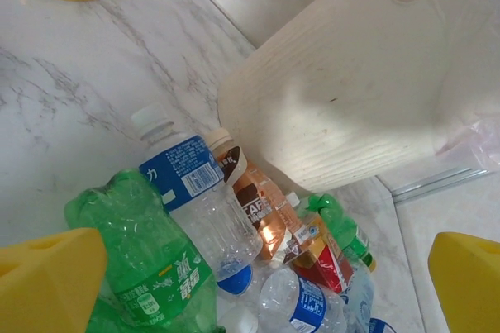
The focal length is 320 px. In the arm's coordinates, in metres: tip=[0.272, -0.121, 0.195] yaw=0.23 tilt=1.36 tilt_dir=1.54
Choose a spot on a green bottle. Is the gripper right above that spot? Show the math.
Green bottle: at (159, 275)
Spot straight below the gripper: (17, 331)
Gap right in the picture ≈ 0.048 m
Gap up in the picture ≈ 0.033 m
Picture right, in the arm's axes = (cos(yaw), sin(yaw)) = (cos(0.23), sin(0.23)) = (0.974, 0.228)
Picture up, in the arm's axes = (-sin(yaw), cos(yaw)) = (-0.228, 0.974)
Move = gap right · picture right + gap up · picture up = 0.048 · (0.974, 0.228) + 0.033 · (-0.228, 0.974) = (0.039, 0.043) m
Target = tip + move = (0.272, -0.121) + (0.039, 0.043) = (0.311, -0.078) m
Length of the move = √(0.039² + 0.043²) = 0.058 m
Lined up (within 0.02 m)? 0.058 ≥ 0.02, so no
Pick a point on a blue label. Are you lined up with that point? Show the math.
Blue label: at (183, 172)
Spot straight below the gripper: (17, 331)
Gap right in the picture ≈ 0.050 m
Gap up in the picture ≈ 0.118 m
Picture right, in the arm's axes = (cos(yaw), sin(yaw)) = (cos(0.23), sin(0.23)) = (0.974, 0.228)
Picture up, in the arm's axes = (-sin(yaw), cos(yaw)) = (-0.228, 0.974)
Move = gap right · picture right + gap up · picture up = 0.050 · (0.974, 0.228) + 0.118 · (-0.228, 0.974) = (0.022, 0.126) m
Target = tip + move = (0.272, -0.121) + (0.022, 0.126) = (0.294, 0.005) m
Length of the move = √(0.022² + 0.126²) = 0.128 m
Lined up (within 0.02 m)? 0.128 ≥ 0.02, so no
